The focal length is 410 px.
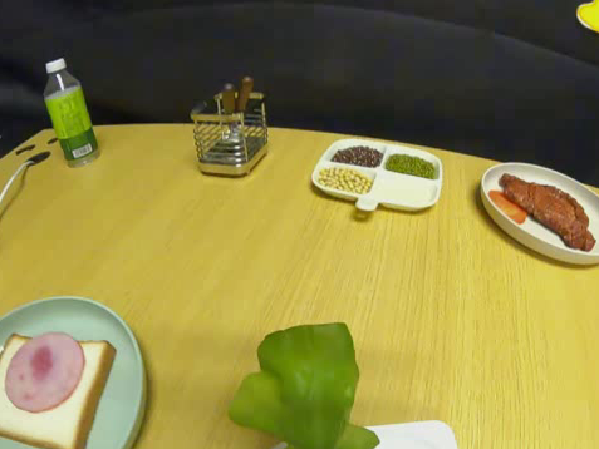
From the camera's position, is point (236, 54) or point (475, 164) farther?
point (236, 54)

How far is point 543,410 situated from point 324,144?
1.647 feet

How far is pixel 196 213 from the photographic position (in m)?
0.485

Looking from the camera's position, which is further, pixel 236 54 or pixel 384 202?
pixel 236 54

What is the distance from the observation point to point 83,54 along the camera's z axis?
2.298 feet

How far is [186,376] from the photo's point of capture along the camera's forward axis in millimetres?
297

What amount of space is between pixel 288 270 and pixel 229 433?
188mm

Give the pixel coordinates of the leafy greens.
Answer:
(307, 389)

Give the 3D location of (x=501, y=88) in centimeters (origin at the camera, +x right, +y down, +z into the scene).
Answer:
(31.4, -27.1, 58.0)

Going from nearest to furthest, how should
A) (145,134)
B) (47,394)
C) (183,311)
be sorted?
(47,394)
(183,311)
(145,134)

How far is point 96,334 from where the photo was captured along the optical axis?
31.1cm

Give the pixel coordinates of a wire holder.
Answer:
[230,138]

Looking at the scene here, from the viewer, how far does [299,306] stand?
0.354 metres

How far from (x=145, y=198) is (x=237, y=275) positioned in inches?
8.57

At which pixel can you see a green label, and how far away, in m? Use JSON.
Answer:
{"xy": [70, 114], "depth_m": 0.566}

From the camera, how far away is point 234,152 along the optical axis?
529mm

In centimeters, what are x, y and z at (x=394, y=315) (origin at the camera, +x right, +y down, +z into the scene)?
(8.2, 8.8, 33.9)

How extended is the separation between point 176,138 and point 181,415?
0.542 meters

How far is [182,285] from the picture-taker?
1.264 feet

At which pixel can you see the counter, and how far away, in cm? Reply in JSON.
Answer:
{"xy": [289, 252], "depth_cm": 41.6}

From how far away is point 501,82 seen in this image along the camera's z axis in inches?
22.59
